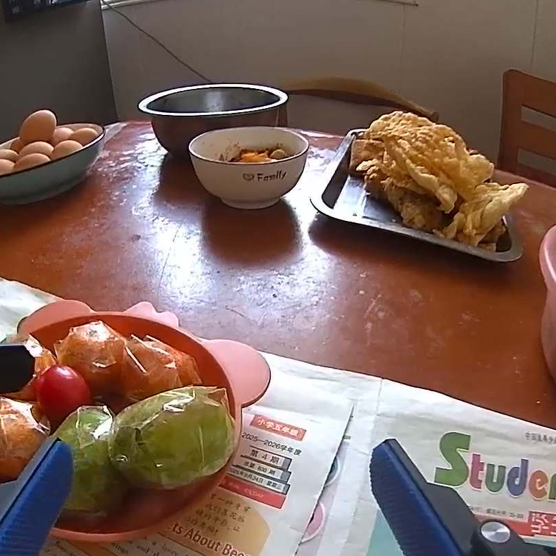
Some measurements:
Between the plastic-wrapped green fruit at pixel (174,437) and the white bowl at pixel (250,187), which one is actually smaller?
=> The plastic-wrapped green fruit.
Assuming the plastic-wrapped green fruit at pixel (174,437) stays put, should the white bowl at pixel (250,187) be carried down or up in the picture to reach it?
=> Down.
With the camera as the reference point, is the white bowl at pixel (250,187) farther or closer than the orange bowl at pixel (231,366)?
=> Farther.
